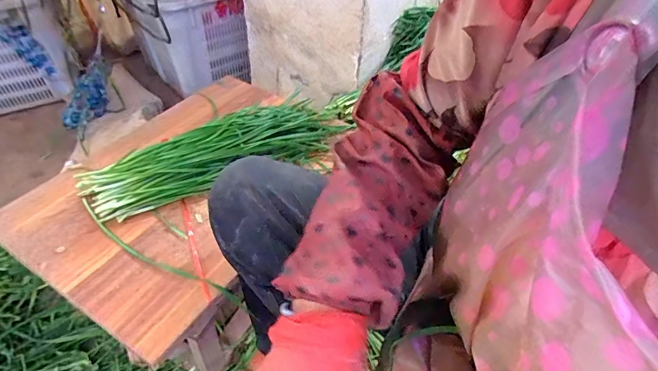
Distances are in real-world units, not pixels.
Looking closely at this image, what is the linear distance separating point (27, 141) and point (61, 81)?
8.81 inches

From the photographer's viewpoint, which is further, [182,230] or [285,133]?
[285,133]

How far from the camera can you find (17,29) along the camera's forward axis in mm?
1106

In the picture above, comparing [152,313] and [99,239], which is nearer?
[152,313]

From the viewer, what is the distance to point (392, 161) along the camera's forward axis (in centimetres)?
30.8

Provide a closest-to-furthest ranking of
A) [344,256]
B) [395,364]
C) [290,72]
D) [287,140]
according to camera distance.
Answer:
[344,256]
[395,364]
[287,140]
[290,72]

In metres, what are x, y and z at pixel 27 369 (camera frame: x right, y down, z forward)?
(-0.506, 0.307, 0.659)

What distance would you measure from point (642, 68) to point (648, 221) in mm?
66

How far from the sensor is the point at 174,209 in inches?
24.61

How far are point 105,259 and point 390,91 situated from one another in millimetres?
472

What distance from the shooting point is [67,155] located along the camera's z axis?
3.744 feet

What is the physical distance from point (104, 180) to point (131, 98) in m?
0.737

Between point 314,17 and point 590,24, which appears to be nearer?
point 590,24

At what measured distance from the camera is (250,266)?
0.469 m

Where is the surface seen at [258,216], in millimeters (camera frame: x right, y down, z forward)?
(-80, 35, 444)

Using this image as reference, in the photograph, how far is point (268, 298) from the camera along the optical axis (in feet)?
1.640

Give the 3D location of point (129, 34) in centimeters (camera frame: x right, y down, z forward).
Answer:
(-70.5, -53.1, 139.0)

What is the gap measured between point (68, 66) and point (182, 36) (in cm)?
44.0

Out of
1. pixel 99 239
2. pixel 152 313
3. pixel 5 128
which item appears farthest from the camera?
pixel 5 128

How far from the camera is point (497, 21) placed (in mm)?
253

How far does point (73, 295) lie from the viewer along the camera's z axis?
521mm

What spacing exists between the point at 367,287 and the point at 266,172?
9.69 inches

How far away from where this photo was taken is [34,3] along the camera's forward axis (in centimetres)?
108.8
